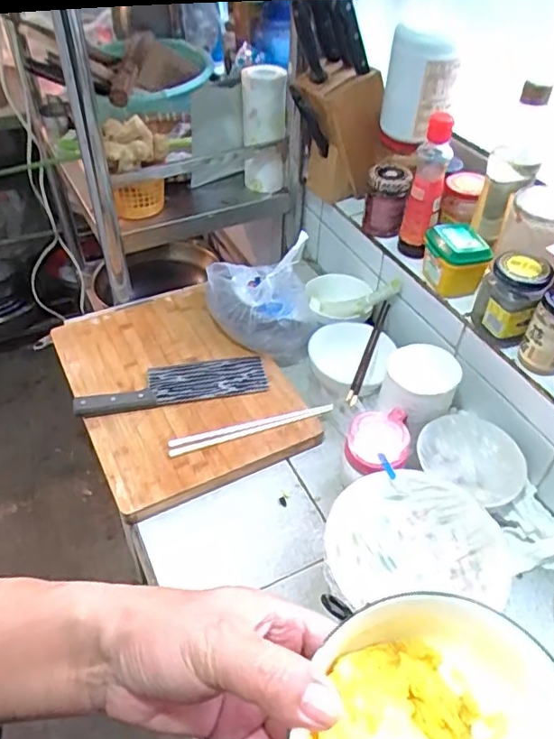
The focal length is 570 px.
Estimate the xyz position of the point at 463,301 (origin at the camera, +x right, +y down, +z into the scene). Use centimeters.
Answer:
(26.2, -9.5, 80.0)

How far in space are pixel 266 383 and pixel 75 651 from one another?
0.596 m

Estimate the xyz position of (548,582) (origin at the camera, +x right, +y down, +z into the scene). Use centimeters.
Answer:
(32.7, 25.7, 68.7)

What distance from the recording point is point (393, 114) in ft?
2.825

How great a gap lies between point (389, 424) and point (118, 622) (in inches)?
19.64

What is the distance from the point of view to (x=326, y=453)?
31.92 inches

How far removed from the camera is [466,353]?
2.620 ft

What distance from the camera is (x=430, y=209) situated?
0.821 metres

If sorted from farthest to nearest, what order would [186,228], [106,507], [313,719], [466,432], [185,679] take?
[106,507] → [186,228] → [466,432] → [185,679] → [313,719]

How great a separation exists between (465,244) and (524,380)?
201 mm

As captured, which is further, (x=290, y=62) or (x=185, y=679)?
(x=290, y=62)

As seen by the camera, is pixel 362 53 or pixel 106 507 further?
pixel 106 507

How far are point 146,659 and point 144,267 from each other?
1279 millimetres

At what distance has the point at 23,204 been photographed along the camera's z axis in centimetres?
178.9

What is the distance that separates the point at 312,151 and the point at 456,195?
0.884 ft

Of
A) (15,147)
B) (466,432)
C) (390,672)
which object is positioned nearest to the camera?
(390,672)

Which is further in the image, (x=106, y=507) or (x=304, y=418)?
(x=106, y=507)

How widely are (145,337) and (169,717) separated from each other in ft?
2.409

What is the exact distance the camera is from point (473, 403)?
825 mm

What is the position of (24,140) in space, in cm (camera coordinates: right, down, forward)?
(-57.6, -52.4, 129.2)

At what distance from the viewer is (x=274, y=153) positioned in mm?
981

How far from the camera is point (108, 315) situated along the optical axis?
96.0 centimetres

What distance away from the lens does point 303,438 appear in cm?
79.7
